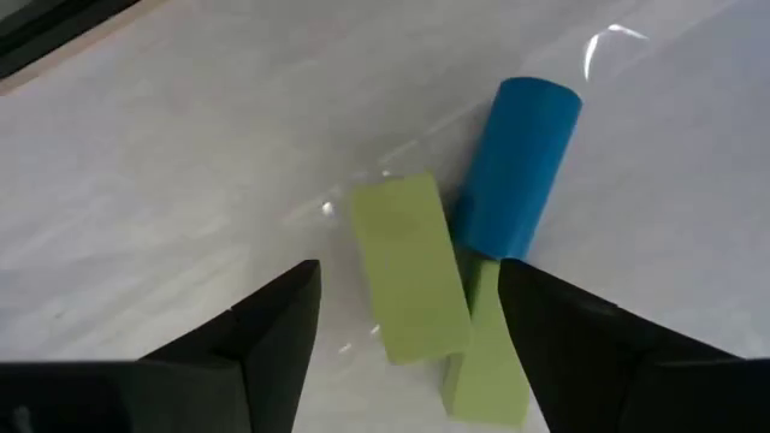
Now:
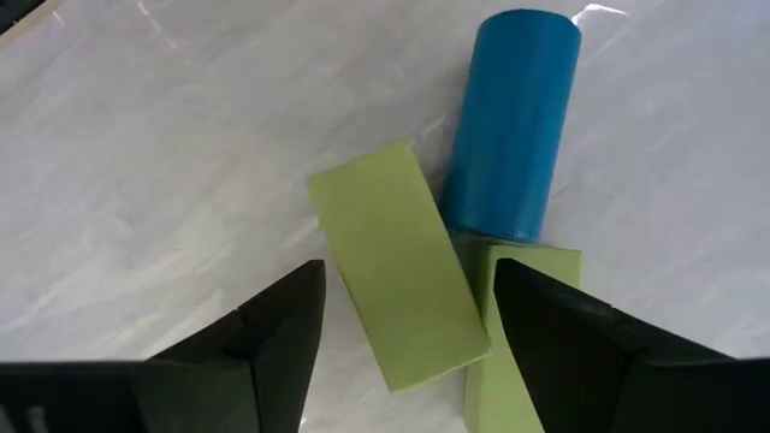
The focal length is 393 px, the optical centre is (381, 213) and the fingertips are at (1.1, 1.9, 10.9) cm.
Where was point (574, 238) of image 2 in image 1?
[554, 261]
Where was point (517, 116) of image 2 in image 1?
[520, 164]
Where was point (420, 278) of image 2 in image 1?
[426, 282]
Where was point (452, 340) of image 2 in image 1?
[445, 332]
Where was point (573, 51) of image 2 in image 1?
[573, 115]
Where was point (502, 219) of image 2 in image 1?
[497, 242]
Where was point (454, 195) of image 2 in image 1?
[462, 218]
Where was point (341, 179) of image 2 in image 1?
[373, 198]
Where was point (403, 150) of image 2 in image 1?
[427, 180]
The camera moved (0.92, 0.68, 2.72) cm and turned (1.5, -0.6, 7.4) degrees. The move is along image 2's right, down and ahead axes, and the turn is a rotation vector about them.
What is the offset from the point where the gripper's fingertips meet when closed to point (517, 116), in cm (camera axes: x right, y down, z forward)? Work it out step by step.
In image 1: (520, 164)
Lens distortion: small
Corrected for the turn = (520, 164) rotated by (-1.5, 0.6, -7.4) degrees = (517, 156)
Parallax in y = 156 - 116 = 40 px
Pixels from centre = 156 - 213 = -57 px
Depth = (focal length * move down - pixels from centre * move ahead) / parallax = (393 * 0.68 - (-57) * 2.72) / 40 = (267.24 - (-155.04)) / 40 = 422.28 / 40 = 10.6 cm
Right of the camera = (x - centre x) * depth / focal length = (517 - 381) * 10.6 / 393 = 3.7 cm
Down from the camera = (y - centre y) * depth / focal length = (116 - 213) * 10.6 / 393 = -2.6 cm
From the fingertips = (right, down, depth) - fingertips = (3.7, -2.6, 10.6) - (1.1, 1.9, 10.9) = (2.6, -4.5, -0.3) cm
Between the fingers? no
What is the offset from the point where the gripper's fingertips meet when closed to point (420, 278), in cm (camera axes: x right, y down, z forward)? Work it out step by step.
In image 1: (426, 282)
Lens distortion: small
Corrected for the turn = (426, 282) rotated by (-1.5, 0.6, -7.4) degrees = (440, 286)
Parallax in x = 440 - 420 = 20 px
Pixels from centre = 440 - 381 = 59 px
Depth = (focal length * move right - pixels from centre * move ahead) / parallax = (393 * 0.92 - 59 * 2.72) / 20 = (361.56 - 160.48) / 20 = 201.08 / 20 = 10.1 cm
Right of the camera = (x - centre x) * depth / focal length = (420 - 381) * 10.1 / 393 = 1.0 cm
Down from the camera = (y - centre y) * depth / focal length = (278 - 213) * 10.1 / 393 = 1.7 cm
From the fingertips = (right, down, depth) - fingertips = (1.0, 1.7, 10.1) - (1.1, 1.9, 10.9) = (-0.1, -0.2, -0.8) cm
Between the fingers? yes
